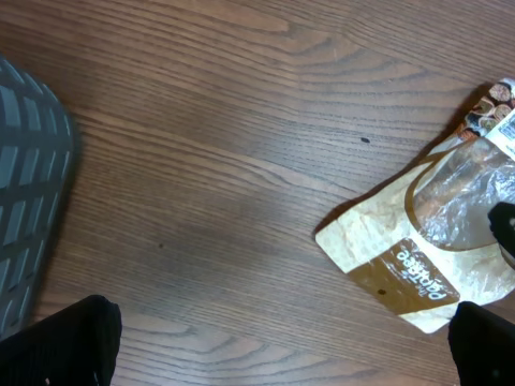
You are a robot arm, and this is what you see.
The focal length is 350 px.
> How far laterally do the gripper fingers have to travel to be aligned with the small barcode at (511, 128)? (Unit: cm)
Right by 19.0 centimeters
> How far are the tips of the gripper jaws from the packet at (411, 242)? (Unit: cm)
21.4 centimeters
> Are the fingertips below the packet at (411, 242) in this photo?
Yes
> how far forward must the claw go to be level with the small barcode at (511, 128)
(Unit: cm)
21.2 centimeters
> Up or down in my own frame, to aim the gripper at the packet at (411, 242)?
Down
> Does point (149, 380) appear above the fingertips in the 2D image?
No
